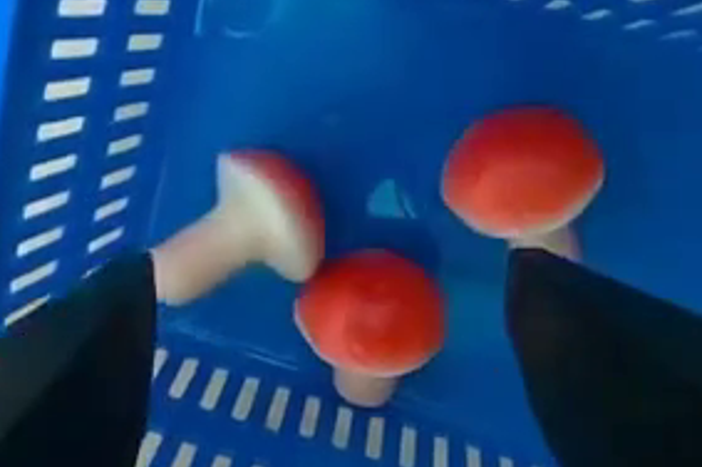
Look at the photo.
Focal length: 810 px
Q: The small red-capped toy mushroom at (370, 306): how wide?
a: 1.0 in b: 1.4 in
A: a
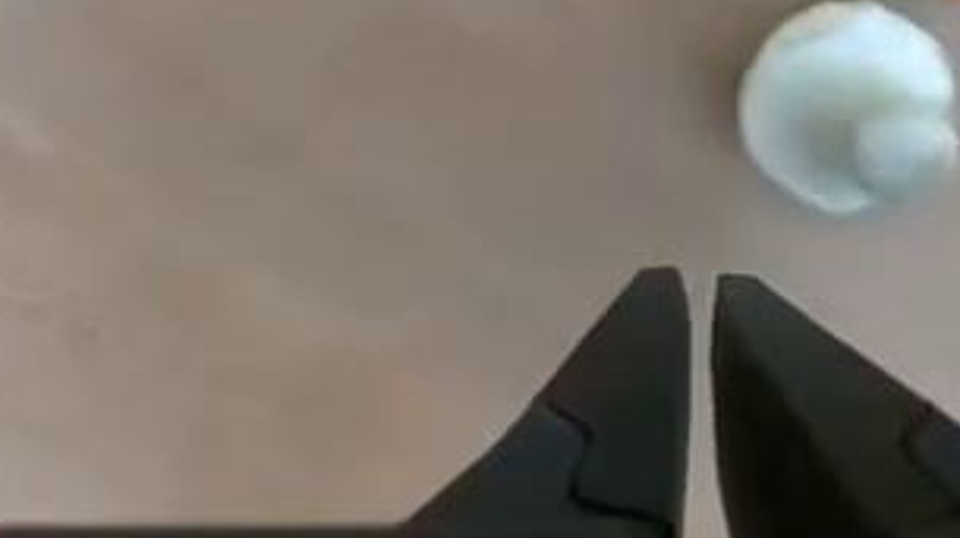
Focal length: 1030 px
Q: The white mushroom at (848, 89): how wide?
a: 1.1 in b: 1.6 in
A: a
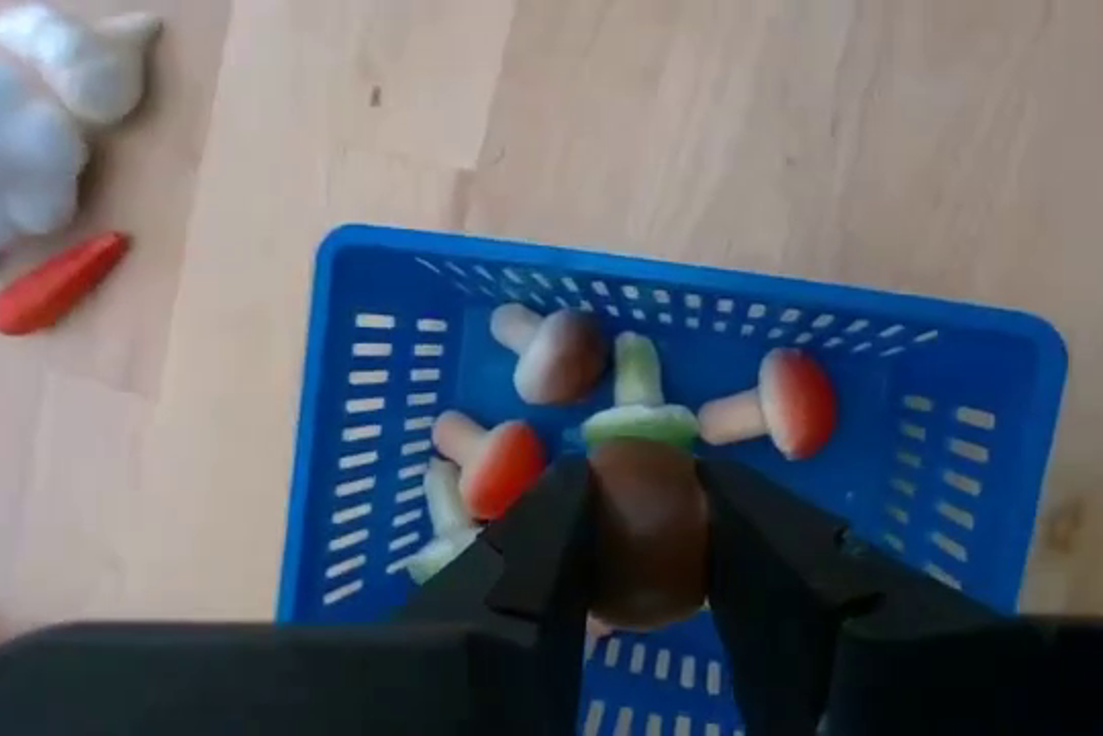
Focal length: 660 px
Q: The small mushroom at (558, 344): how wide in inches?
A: 0.9 in
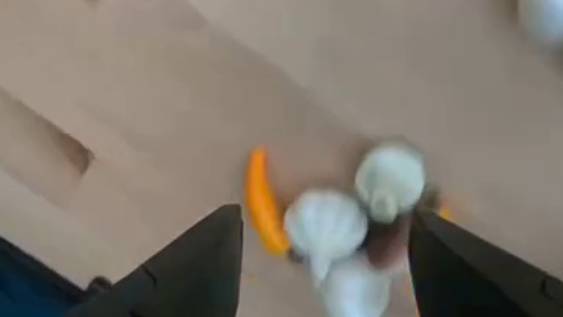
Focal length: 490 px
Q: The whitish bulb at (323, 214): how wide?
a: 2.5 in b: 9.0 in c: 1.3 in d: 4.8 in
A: c
